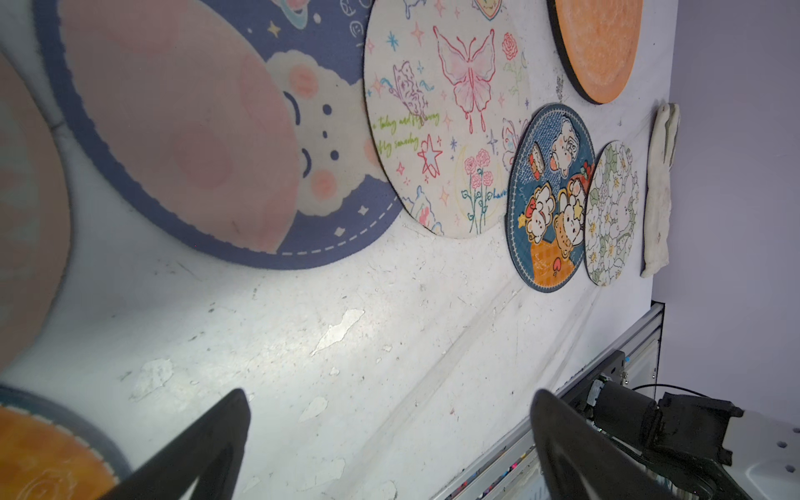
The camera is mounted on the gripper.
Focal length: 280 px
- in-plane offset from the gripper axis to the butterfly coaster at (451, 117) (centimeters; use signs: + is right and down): (4.0, -7.4)
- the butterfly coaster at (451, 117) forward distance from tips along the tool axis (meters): 0.159
